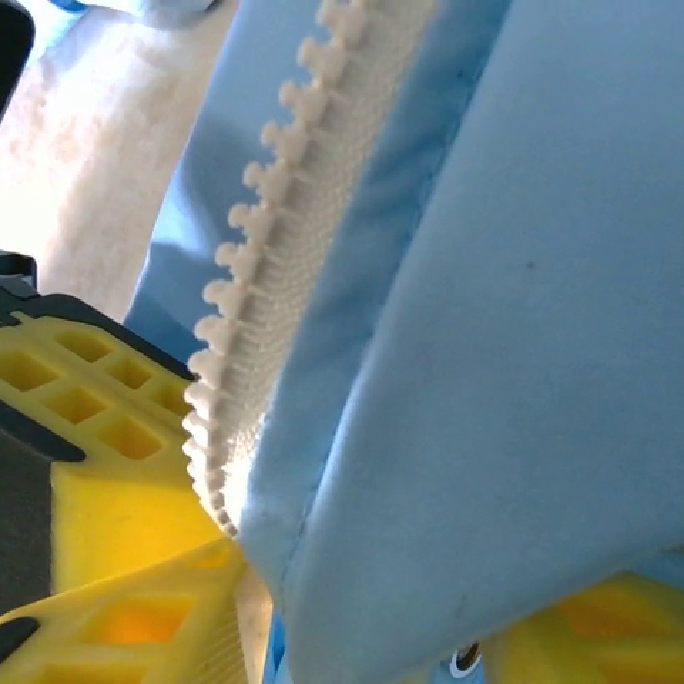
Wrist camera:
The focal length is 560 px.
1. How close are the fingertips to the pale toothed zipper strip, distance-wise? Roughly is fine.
I'd put it at 0.07 meters.
